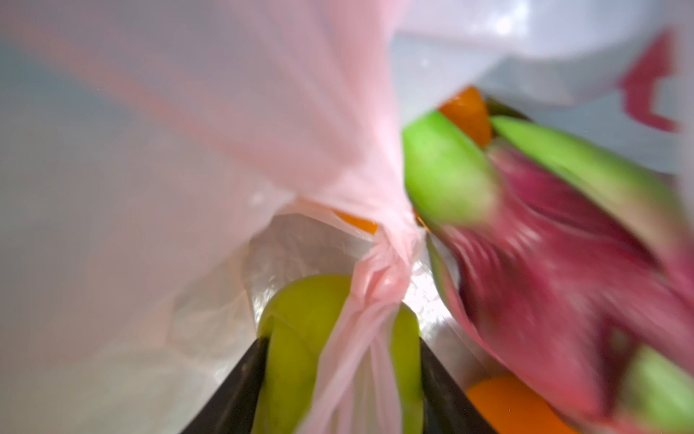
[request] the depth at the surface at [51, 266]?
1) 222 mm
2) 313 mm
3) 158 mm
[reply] 3
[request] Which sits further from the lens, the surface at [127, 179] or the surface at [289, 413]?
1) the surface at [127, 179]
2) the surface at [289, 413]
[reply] 1
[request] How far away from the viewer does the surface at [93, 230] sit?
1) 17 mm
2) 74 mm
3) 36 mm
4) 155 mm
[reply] 4
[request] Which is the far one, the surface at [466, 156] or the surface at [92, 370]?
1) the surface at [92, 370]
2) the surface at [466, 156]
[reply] 1
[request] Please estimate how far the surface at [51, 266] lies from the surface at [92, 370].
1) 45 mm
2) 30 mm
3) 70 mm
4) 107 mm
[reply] 3
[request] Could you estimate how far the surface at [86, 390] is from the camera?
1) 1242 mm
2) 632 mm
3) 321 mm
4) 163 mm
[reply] 4
